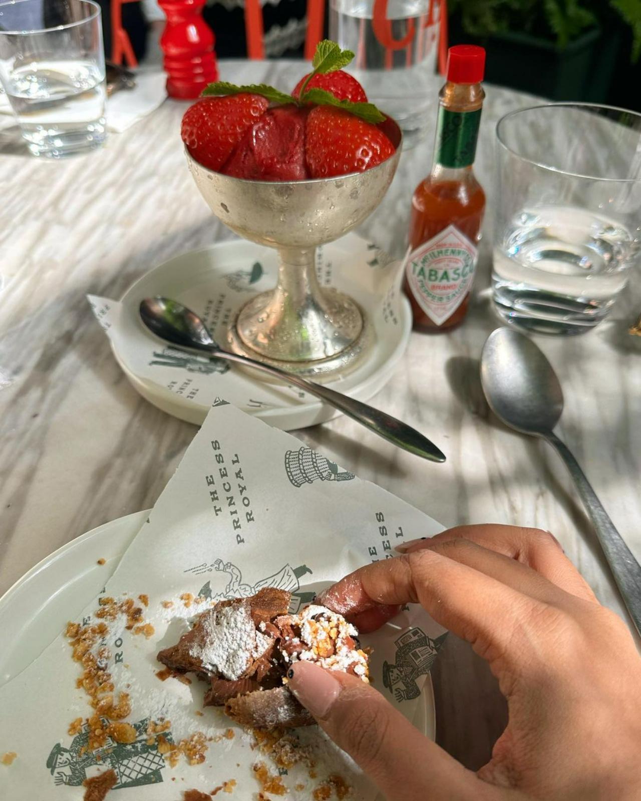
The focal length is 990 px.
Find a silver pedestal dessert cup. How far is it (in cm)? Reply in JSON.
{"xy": [295, 236], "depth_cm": 41.9}
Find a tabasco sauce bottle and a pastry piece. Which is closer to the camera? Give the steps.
Tabasco sauce bottle: at (448, 201), depth ≈ 44.7 cm
Pastry piece: at (264, 655), depth ≈ 34.6 cm
Comparison: 34.6 < 44.7
Closer: pastry piece
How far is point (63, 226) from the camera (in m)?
0.574
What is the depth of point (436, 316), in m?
0.476
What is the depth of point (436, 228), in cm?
45.1
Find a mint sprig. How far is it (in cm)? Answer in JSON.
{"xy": [307, 95], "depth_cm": 41.2}
